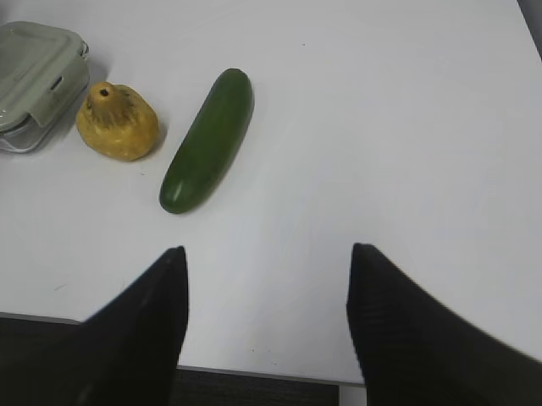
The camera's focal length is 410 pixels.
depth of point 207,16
54.9 cm
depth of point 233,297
33.8 cm
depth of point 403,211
38.3 cm
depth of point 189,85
47.6 cm
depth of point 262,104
46.0 cm
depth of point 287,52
50.9 cm
